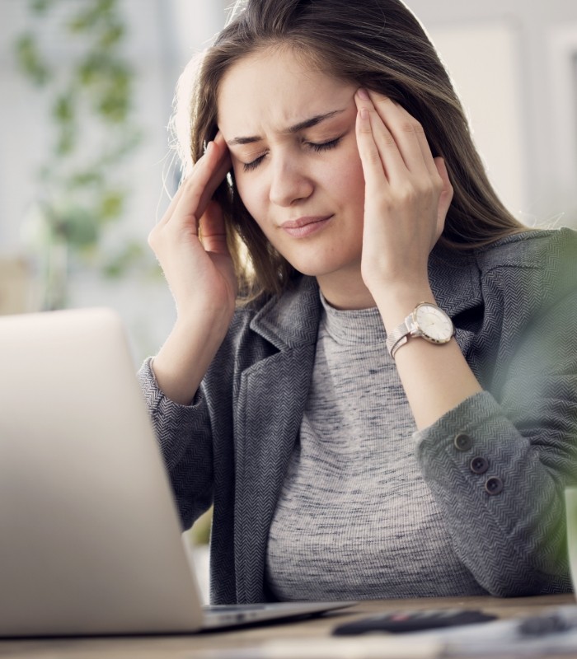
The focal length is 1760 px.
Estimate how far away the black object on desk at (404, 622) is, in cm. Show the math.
Edges: (333, 629), (496, 617)
Actual size ≈ 11.4 cm
Size in the image = √((496 − 333)² + (629 − 617)²) = 163 px
Distance from the camera = focal length × actual size ÷ size in the image = 1760 × 11.4 ÷ 163 = 123.1 cm
